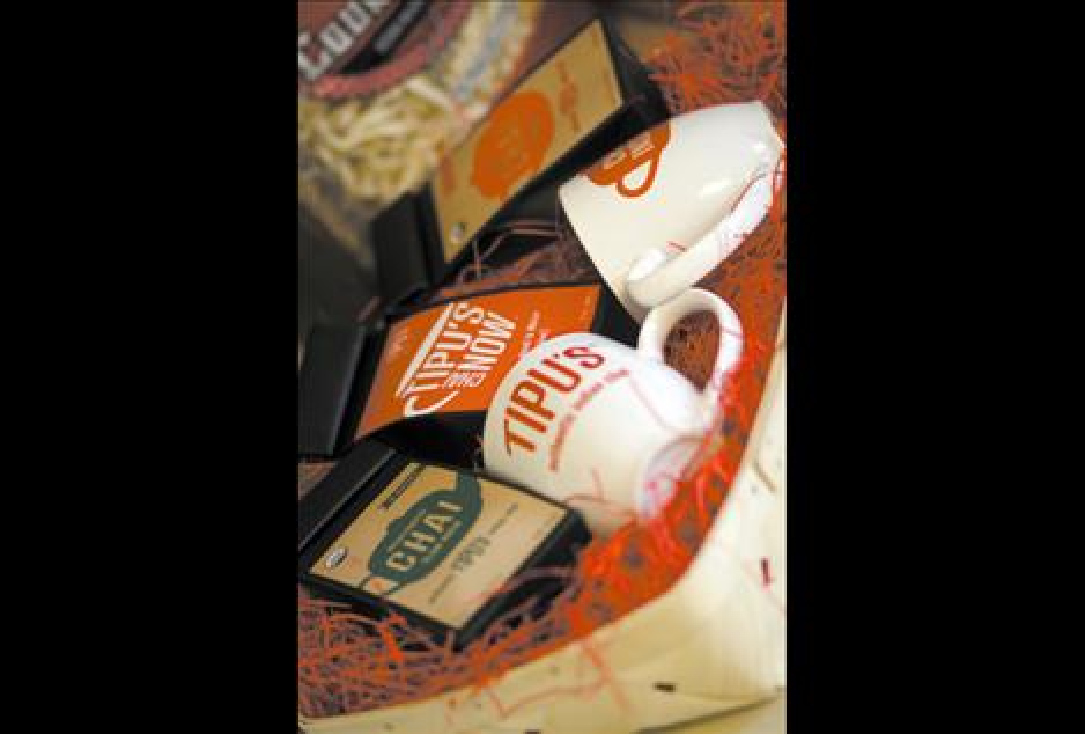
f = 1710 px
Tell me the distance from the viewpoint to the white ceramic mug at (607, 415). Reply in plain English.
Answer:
I'd say 0.709 metres.
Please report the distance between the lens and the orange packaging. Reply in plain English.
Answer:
About 0.815 metres from the camera.
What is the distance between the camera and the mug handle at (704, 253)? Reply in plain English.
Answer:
Its depth is about 0.761 metres.
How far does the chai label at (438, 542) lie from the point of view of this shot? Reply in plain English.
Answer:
It's 0.733 metres away.
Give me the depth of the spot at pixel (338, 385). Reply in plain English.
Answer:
Around 0.890 metres.
